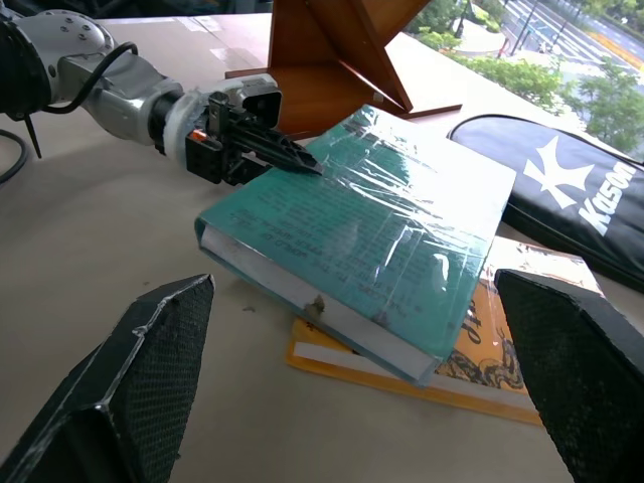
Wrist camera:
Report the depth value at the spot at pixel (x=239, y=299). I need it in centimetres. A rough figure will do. about 28 cm
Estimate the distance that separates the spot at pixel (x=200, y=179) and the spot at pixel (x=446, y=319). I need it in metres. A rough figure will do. about 0.25 m
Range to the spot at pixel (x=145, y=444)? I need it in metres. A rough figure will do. about 0.07 m
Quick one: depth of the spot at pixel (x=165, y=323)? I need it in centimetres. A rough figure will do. about 7 cm
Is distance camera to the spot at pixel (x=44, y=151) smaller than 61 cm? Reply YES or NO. YES
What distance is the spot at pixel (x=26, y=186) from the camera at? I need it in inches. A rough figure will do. about 13 in
